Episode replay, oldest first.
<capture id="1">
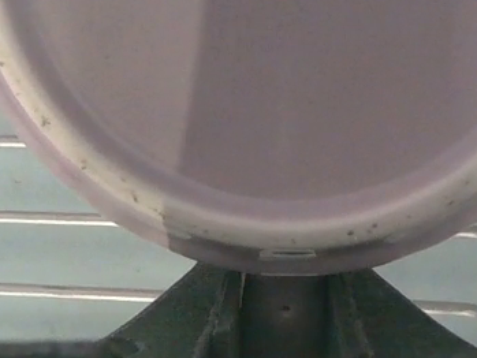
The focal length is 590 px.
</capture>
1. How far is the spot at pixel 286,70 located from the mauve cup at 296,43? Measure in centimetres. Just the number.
0.5
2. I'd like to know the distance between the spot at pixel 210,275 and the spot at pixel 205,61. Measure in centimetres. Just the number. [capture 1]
3.7
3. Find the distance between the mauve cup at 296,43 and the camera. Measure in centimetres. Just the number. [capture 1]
9.7
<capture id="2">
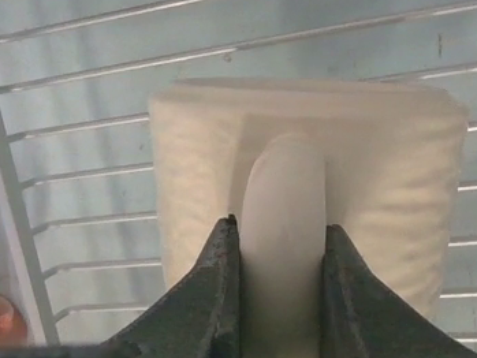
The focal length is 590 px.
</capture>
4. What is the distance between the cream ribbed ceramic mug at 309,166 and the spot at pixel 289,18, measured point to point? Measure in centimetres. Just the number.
17.6
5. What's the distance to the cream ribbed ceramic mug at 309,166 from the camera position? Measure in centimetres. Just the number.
12.7
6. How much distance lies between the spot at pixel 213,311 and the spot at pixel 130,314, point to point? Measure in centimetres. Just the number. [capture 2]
28.8
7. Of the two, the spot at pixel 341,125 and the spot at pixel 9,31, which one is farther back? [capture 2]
spot at pixel 9,31
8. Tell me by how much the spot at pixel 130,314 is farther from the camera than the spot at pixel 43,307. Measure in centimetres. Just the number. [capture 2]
6.2
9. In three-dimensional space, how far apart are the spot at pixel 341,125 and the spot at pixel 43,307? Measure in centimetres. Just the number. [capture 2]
21.5
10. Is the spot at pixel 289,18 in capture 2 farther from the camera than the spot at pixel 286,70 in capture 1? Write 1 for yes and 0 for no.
1
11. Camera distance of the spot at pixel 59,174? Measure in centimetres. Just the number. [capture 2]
35.5
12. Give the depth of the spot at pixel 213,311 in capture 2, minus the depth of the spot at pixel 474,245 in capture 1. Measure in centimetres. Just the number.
-11.6
